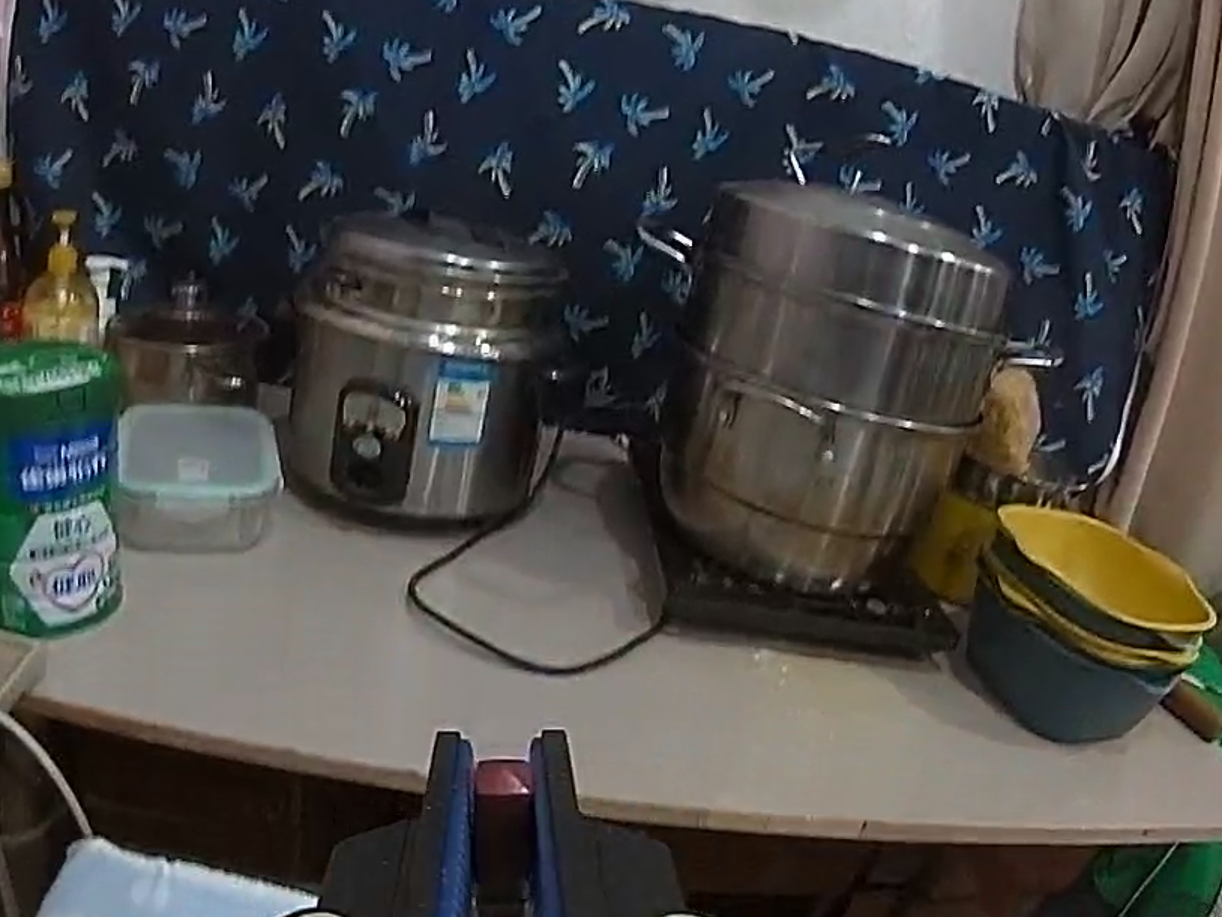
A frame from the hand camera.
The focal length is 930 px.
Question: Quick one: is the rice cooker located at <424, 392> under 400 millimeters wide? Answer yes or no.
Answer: yes

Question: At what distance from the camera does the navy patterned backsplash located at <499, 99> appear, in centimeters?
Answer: Maybe 93.4 centimeters.

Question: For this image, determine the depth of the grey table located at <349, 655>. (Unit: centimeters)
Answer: I'd say 65.6 centimeters.

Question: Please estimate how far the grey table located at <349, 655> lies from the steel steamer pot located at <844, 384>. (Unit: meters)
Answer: About 0.427 meters.

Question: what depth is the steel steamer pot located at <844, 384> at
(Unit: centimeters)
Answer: Close to 67.8 centimeters.

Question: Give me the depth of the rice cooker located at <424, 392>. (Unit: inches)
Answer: 30.4 inches from the camera.

